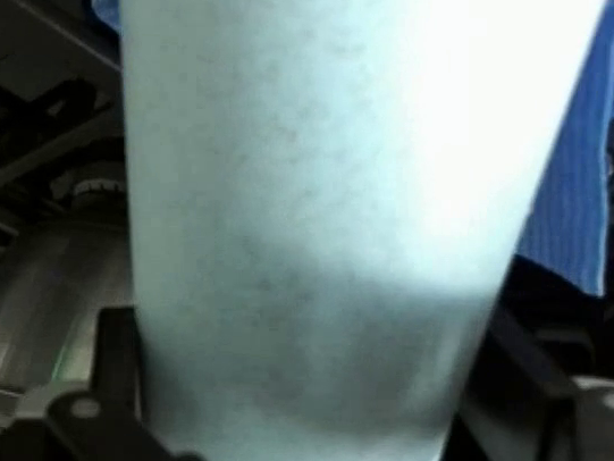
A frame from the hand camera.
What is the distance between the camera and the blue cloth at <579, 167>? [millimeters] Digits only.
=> 255
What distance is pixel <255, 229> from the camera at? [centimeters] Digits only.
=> 11.4
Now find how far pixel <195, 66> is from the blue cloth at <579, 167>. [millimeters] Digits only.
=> 175
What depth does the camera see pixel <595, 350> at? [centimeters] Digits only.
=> 29.8
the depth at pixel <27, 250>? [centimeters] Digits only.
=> 37.4
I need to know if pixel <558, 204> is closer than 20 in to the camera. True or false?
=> true
